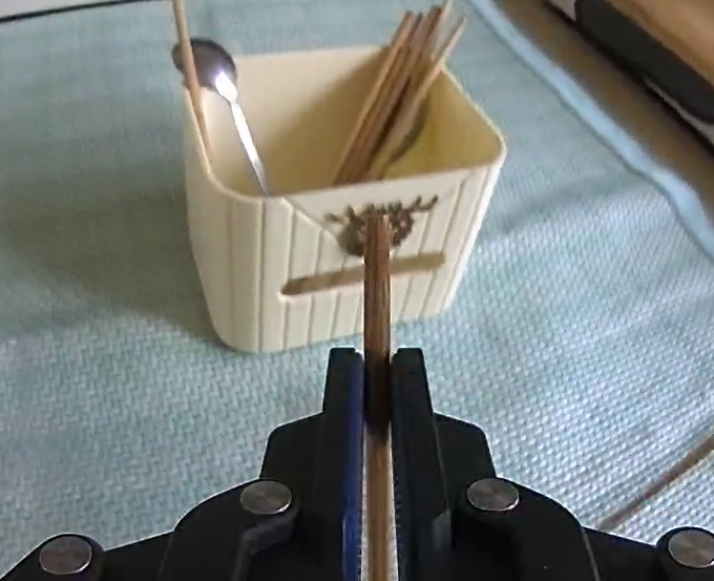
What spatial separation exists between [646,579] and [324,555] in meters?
0.041

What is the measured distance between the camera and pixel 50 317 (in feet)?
1.253

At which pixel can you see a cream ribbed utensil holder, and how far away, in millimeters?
(343,231), 328 millimeters

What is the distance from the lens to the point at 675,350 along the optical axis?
0.433m

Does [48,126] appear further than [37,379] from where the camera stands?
Yes

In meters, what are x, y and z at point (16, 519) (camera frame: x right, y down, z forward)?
(-0.180, 0.128, 0.299)

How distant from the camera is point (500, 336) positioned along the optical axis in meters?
0.425

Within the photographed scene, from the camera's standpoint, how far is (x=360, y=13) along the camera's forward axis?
2.238 ft

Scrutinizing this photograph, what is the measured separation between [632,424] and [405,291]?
173 millimetres

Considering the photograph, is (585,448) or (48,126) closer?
(585,448)

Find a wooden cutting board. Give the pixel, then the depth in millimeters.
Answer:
[710,43], 605 millimeters

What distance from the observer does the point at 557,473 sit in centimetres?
36.1

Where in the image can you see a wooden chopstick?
(375, 516)

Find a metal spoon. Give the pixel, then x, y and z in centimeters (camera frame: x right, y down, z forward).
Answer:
(223, 81), at (-7.9, -12.1, 36.1)

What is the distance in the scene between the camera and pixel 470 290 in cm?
45.0

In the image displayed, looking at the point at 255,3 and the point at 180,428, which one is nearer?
the point at 180,428

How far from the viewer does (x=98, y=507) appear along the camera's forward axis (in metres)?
0.313

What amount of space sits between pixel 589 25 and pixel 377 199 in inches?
21.55

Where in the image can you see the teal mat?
(7, 348)

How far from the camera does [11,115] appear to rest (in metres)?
0.504

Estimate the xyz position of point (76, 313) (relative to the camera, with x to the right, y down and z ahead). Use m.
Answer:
(-0.178, 0.018, 0.387)

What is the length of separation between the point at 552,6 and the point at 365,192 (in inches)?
25.07
